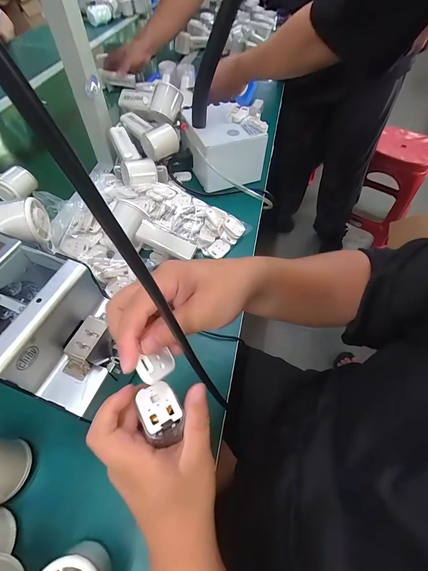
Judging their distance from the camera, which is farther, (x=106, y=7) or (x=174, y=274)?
(x=106, y=7)

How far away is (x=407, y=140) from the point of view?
3.745ft

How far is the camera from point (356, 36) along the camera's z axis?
0.435 meters

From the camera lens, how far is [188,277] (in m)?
0.201

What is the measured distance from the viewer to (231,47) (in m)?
1.035

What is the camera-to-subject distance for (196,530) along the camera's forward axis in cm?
19.4

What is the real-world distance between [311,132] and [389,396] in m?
0.859

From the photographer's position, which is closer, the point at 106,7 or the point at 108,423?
the point at 108,423

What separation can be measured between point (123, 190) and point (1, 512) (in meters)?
0.468

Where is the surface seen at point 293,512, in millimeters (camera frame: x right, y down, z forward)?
(72, 208, 260)

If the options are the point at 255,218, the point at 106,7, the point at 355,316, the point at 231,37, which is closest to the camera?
the point at 355,316

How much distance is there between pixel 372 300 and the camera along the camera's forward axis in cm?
31.2

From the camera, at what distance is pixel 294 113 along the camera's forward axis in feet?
2.536

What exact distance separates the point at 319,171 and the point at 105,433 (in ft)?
5.370

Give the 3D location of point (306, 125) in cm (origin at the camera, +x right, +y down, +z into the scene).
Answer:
(27.7, -48.4, 82.1)

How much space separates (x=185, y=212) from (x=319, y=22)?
0.345 meters

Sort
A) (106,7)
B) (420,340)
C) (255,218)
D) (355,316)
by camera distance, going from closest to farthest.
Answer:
(420,340) < (355,316) < (255,218) < (106,7)

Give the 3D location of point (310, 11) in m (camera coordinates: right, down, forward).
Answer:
(0.134, -0.384, 0.376)

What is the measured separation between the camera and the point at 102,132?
562 mm

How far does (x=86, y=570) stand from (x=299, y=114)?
3.214ft

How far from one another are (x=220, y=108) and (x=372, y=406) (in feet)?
1.930

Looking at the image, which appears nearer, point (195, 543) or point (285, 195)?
point (195, 543)

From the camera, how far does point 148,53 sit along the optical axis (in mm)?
843
